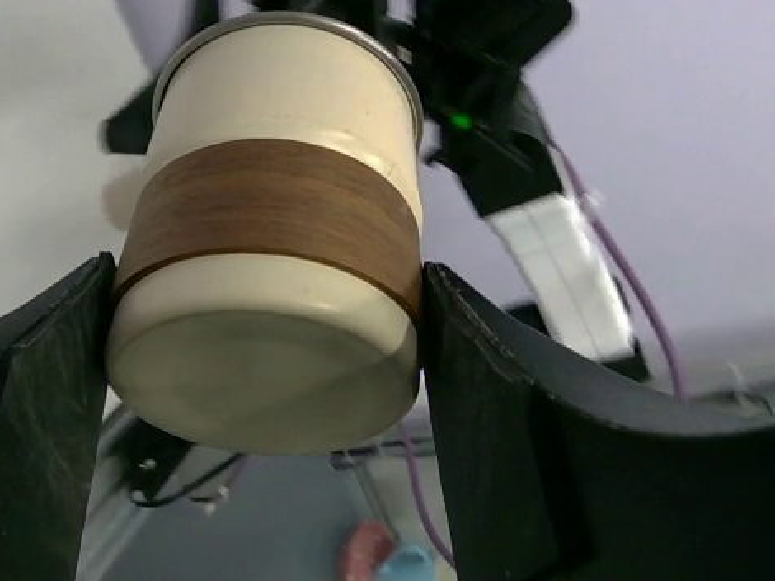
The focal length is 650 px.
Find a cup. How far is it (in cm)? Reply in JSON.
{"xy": [269, 289], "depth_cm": 11.2}
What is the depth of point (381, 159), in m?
0.14
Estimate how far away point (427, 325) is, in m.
0.12
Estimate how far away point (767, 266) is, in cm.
75.9
